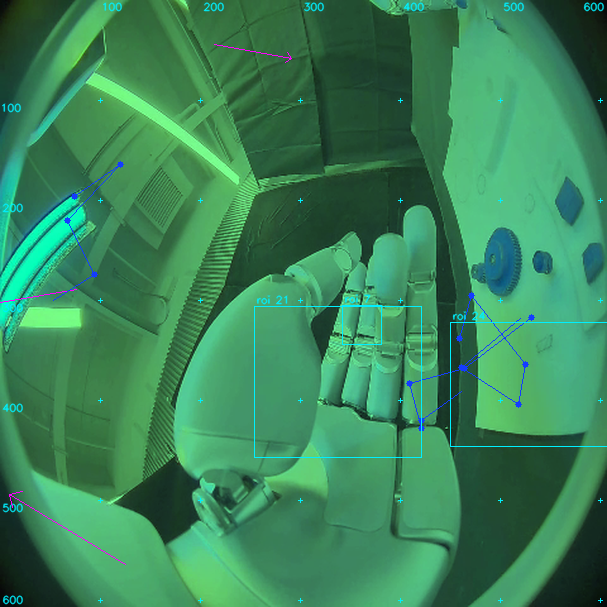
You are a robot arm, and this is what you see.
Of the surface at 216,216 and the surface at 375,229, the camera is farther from the surface at 216,216.
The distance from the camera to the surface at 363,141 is 0.881 m.
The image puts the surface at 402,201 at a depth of 0.800 m.
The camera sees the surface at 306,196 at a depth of 1.085 m.
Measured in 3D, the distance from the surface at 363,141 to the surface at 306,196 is 0.488 m.
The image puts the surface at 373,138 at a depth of 0.850 m.
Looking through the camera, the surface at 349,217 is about 0.884 m away.
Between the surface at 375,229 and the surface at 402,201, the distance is 0.234 m.
